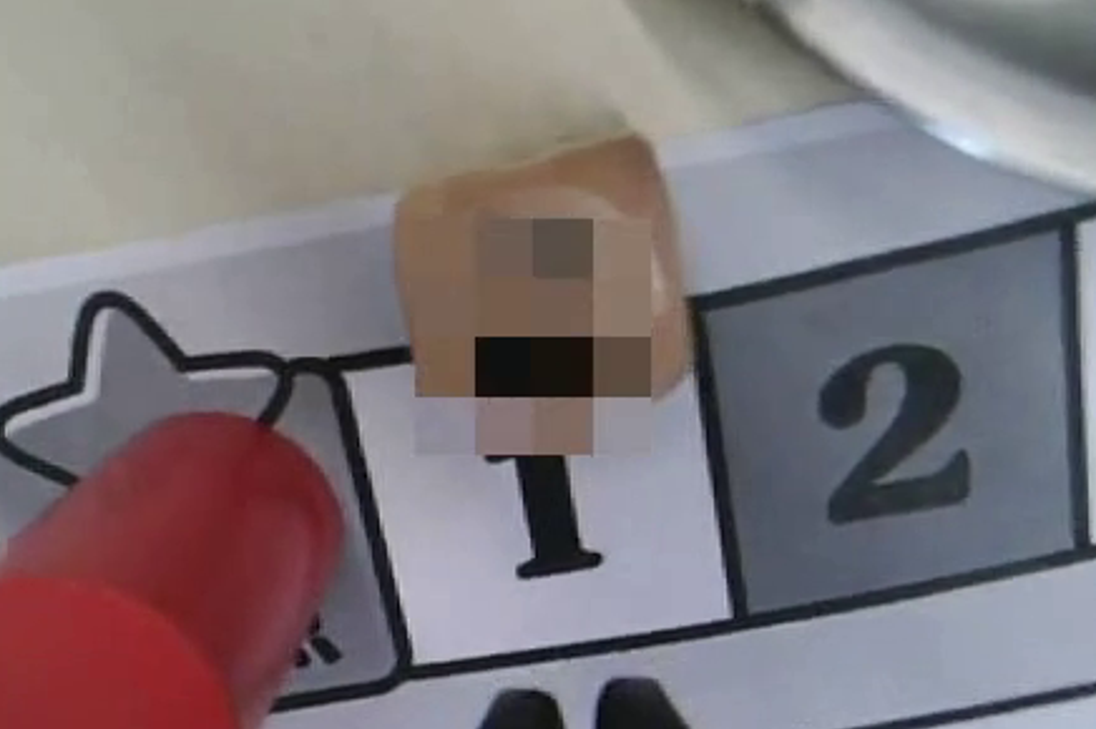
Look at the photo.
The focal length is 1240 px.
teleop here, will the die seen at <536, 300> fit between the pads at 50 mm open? yes
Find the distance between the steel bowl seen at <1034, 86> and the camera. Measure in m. approx. 0.107 m
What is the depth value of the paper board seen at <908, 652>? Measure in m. approx. 0.173 m
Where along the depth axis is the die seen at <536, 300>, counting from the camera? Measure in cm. approx. 12.7 cm
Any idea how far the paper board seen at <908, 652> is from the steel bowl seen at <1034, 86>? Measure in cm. approx. 8.8 cm
